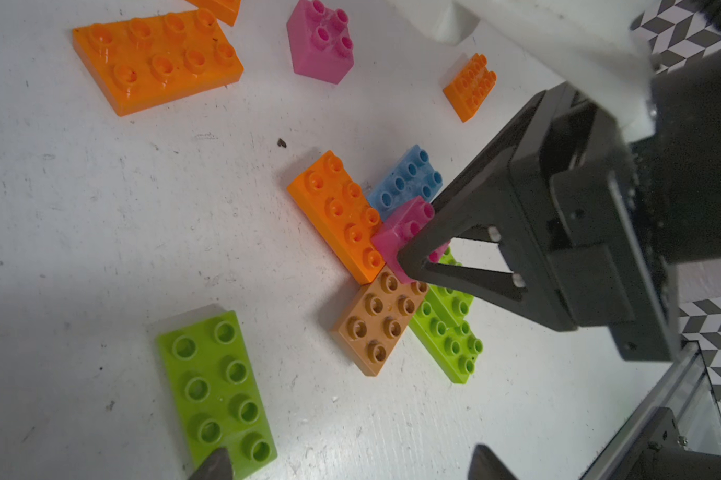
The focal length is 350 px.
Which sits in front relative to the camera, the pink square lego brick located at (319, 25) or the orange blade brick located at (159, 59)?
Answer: The orange blade brick is nearer the lens.
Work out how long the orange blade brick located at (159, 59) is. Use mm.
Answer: around 64 mm
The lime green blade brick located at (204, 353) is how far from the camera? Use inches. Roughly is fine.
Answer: About 6 in.
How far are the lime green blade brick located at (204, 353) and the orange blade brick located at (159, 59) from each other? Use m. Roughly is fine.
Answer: Around 0.12 m, point to point.
